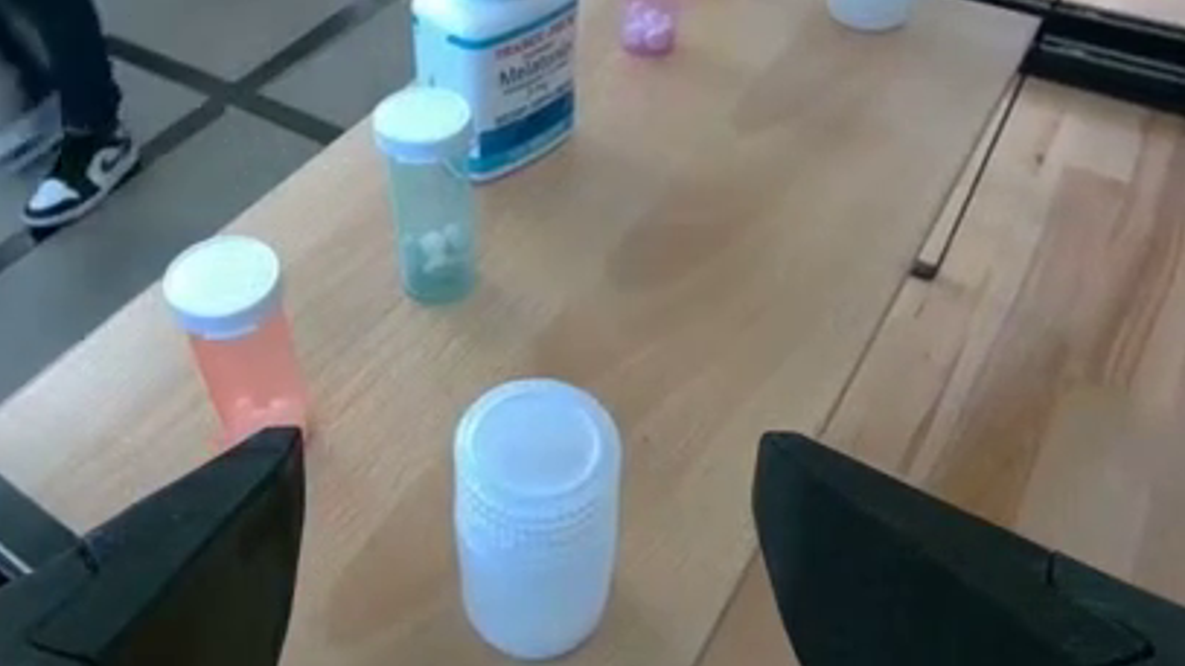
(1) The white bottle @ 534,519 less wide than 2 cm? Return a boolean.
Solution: False
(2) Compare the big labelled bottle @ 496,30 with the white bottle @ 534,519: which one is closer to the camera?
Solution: white bottle
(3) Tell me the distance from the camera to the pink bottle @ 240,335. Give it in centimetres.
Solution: 21.5
